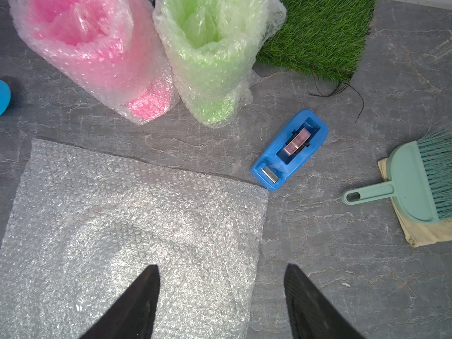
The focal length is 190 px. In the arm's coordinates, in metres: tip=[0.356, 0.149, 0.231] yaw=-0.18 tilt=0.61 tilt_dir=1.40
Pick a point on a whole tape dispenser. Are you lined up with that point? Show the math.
Whole tape dispenser: at (289, 150)
Spot straight below the gripper: (222, 223)
Offset right in the image ≈ 0.093 m
Offset up in the image ≈ 0.101 m
Image right, in the arm's axes = (cos(yaw), sin(yaw)) = (cos(-0.18), sin(-0.18)) = (0.984, -0.179)
Image up, in the arm's axes = (-sin(yaw), cos(yaw)) = (0.179, 0.984)
Move = offset right · image right + offset up · image up = 0.093 · (0.984, -0.179) + 0.101 · (0.179, 0.984) = (0.110, 0.083) m
New position = tip + move = (0.356, 0.149) + (0.110, 0.083) = (0.466, 0.232) m
Length of the move = √(0.110² + 0.083²) = 0.138 m
Lined up (within 0.02 m)? 0.138 ≥ 0.02, so no
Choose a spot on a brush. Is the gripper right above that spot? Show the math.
Brush: at (420, 184)
Spot straight below the gripper: (222, 223)
Offset right in the image ≈ 0.307 m
Offset up in the image ≈ 0.061 m
Image right, in the arm's axes = (cos(yaw), sin(yaw)) = (cos(-0.18), sin(-0.18)) = (0.984, -0.179)
Image up, in the arm's axes = (-sin(yaw), cos(yaw)) = (0.179, 0.984)
Move = offset right · image right + offset up · image up = 0.307 · (0.984, -0.179) + 0.061 · (0.179, 0.984) = (0.313, 0.005) m
New position = tip + move = (0.356, 0.149) + (0.313, 0.005) = (0.669, 0.154) m
Length of the move = √(0.313² + 0.005²) = 0.313 m
Lined up (within 0.02 m)? 0.313 ≥ 0.02, so no
